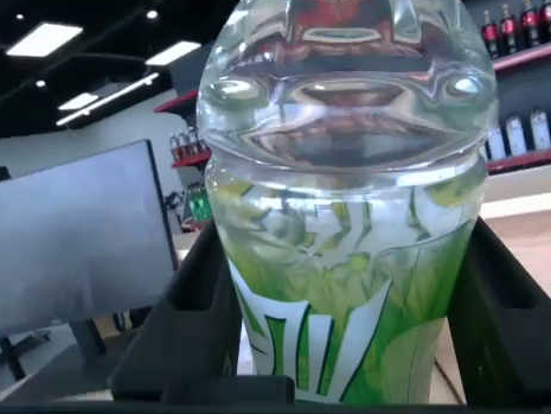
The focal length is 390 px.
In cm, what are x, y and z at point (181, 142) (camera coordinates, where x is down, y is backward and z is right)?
(-35.3, -220.4, -51.0)

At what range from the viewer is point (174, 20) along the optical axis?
3.67 metres

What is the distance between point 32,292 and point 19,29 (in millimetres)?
3337

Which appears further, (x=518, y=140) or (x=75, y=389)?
(x=518, y=140)

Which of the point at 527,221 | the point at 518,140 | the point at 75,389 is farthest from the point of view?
the point at 518,140

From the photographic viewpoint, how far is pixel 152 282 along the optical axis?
2.302 feet

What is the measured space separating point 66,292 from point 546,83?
1.86 meters

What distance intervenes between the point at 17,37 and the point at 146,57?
3.436 ft

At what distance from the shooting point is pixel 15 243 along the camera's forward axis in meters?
0.80

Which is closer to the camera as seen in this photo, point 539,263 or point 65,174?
point 539,263

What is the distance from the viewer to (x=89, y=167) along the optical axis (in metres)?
0.74

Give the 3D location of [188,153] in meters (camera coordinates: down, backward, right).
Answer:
(-0.291, -2.185, -0.467)

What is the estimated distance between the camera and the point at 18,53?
355.6 centimetres

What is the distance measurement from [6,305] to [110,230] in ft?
0.96

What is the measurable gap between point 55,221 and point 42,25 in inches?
128.86

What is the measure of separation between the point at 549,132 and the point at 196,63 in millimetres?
1860

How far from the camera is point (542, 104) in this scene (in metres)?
1.57

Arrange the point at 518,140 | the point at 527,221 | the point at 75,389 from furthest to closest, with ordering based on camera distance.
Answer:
the point at 518,140 → the point at 75,389 → the point at 527,221

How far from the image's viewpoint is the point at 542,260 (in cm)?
48.3

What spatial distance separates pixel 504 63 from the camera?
1487 millimetres

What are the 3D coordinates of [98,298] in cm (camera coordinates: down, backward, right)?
(17.0, -74.6, -32.3)

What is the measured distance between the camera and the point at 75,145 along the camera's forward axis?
479.4cm

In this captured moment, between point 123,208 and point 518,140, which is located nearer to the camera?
point 123,208
